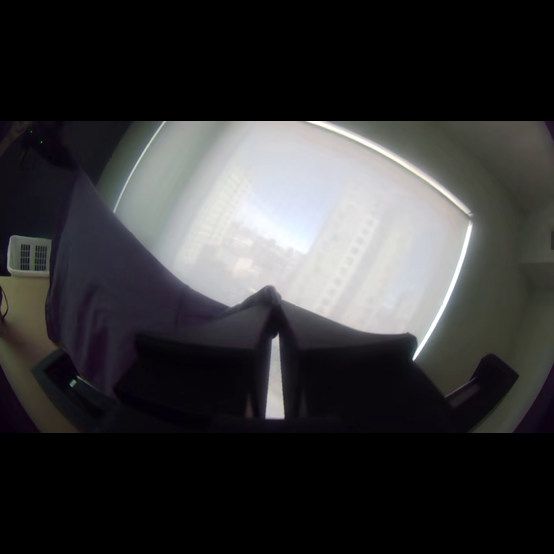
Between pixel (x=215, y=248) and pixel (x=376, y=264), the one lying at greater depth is pixel (x=215, y=248).
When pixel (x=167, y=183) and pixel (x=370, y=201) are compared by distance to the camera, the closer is pixel (x=370, y=201).
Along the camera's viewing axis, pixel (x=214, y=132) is eighty-nine centimetres out.
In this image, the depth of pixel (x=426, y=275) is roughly sixty-six centimetres.
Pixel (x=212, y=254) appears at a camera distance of eighty-three centimetres.
